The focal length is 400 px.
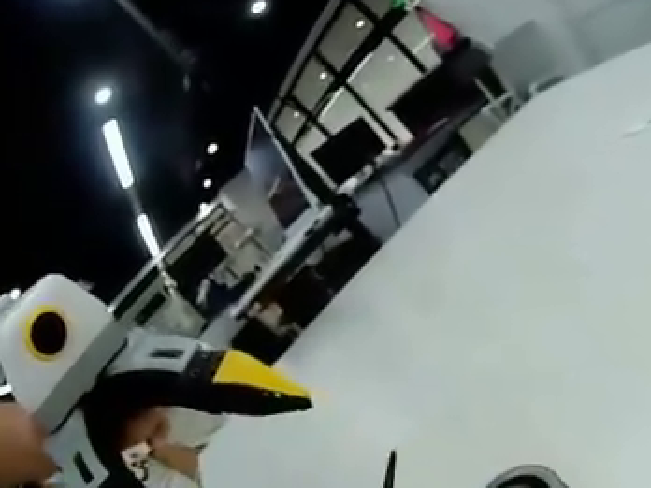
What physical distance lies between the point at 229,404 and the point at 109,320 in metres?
0.084

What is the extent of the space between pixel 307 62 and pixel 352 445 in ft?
12.833

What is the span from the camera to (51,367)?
0.158 metres

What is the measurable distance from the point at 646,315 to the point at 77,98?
2.903m

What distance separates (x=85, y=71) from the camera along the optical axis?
2032 mm

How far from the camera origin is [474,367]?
23.1 cm

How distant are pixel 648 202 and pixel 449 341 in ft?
0.620

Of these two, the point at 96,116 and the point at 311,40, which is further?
the point at 311,40

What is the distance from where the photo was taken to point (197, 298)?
2977mm

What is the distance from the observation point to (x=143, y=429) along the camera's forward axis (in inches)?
8.38

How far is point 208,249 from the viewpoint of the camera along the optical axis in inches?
118.44

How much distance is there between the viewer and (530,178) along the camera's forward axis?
0.429 metres

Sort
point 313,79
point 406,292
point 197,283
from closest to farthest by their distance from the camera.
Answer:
point 406,292 → point 197,283 → point 313,79

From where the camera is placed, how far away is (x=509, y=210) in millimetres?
399

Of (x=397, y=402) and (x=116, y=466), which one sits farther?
(x=397, y=402)

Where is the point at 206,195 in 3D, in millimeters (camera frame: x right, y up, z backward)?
(-1310, 559, -4228)

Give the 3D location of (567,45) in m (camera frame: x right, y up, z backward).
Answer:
(1.138, 1.063, -1.543)

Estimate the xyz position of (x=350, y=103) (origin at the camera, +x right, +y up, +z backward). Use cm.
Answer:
(20.3, 134.7, -362.7)

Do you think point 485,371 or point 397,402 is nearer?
point 485,371

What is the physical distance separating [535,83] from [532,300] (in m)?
2.095

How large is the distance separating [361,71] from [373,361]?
3454 mm

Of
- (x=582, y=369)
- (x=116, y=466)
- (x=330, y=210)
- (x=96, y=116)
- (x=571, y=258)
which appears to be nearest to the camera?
(x=116, y=466)

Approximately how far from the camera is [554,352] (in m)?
0.187
